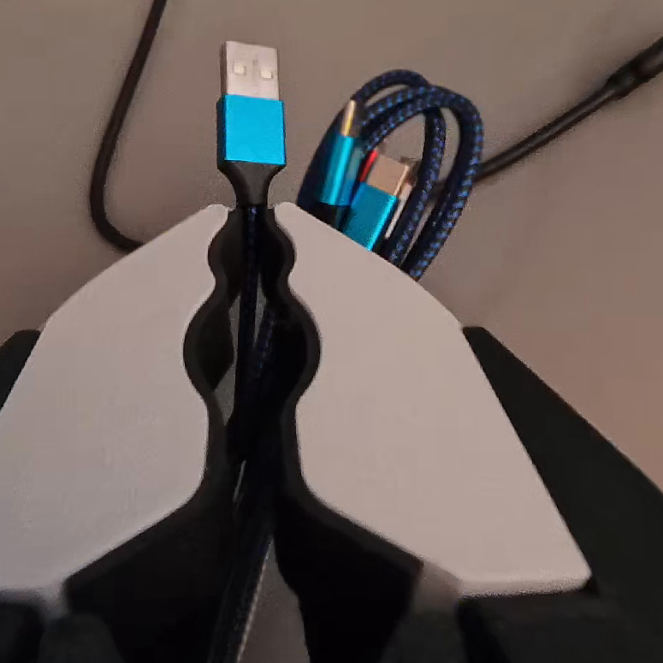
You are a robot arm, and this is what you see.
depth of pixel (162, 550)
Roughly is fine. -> Roughly 7 cm.
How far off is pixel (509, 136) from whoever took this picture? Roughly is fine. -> It's roughly 22 cm from the lens.
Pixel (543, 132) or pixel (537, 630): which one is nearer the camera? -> Pixel (537, 630) is closer to the camera.
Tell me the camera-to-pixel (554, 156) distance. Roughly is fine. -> That's 21 cm.
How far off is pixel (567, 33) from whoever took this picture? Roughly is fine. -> It's 22 cm away.
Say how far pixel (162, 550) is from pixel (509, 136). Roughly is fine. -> 18 cm
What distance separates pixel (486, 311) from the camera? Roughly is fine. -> Pixel (486, 311) sits about 20 cm away.
